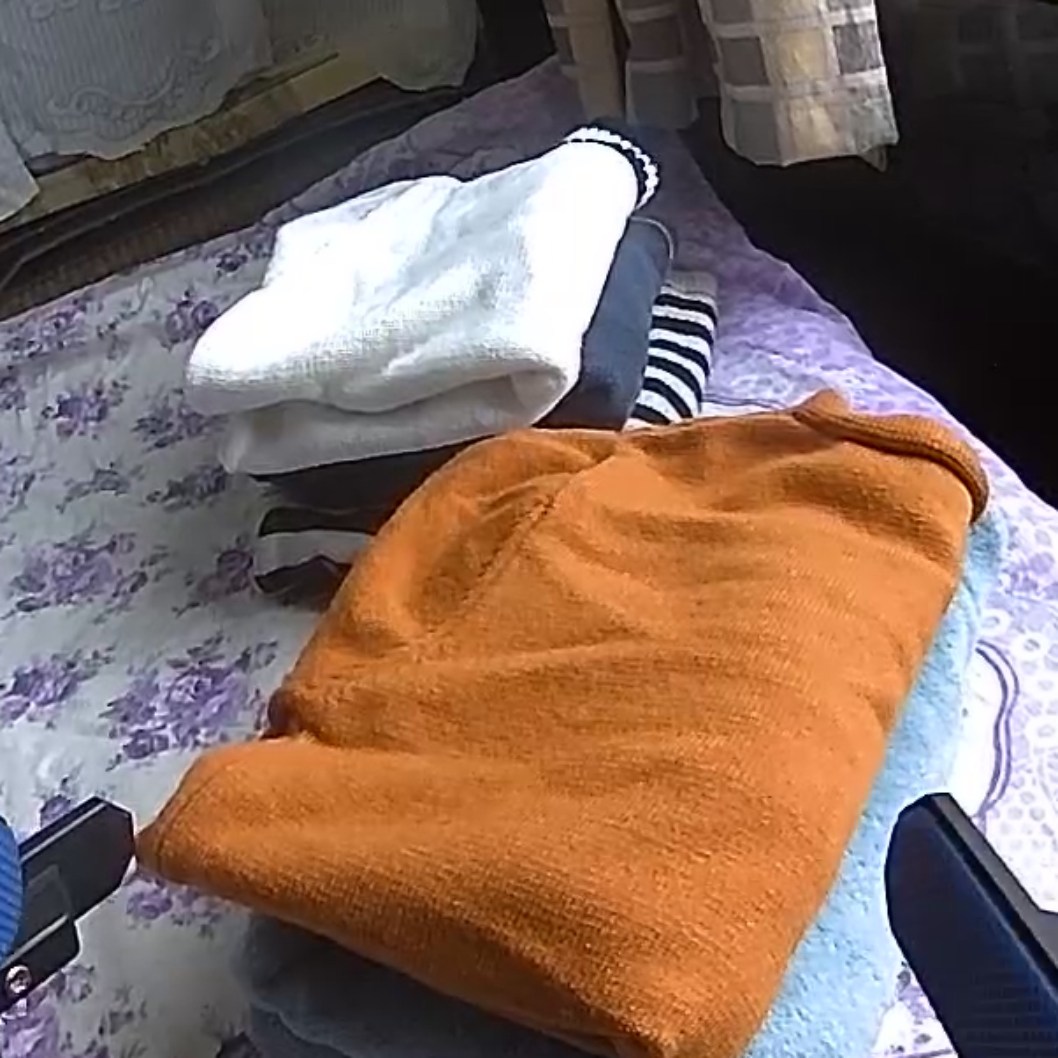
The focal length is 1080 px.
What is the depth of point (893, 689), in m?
0.242
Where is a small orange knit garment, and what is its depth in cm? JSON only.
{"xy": [582, 724], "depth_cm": 24.3}
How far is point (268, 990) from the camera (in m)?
0.263
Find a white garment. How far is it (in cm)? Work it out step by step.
Location: (426, 313)
Edge pixels: (191, 384), (612, 260)
Size in the image = √((612 - 191)² + (384 - 260)²) = 439 px
Actual size ≈ 17.9 cm
Depth = focal length · actual size / size in the image = 1080 · 17.9 / 439 = 44.0 cm
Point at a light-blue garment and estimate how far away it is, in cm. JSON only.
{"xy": [338, 1018], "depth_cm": 25.3}
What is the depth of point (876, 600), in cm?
25.8
